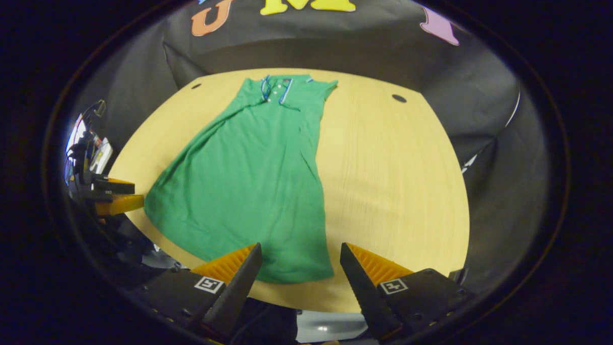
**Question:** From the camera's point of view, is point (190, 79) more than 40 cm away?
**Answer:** yes

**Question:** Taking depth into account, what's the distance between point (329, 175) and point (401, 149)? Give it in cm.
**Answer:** Just about 17.4 cm.

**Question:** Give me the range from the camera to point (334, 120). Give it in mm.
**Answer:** Its depth is about 339 mm.

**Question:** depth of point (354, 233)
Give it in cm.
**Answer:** It's roughly 20.5 cm from the lens.

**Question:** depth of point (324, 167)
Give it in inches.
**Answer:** 10.5 in from the camera.

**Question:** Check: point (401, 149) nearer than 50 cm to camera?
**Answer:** yes

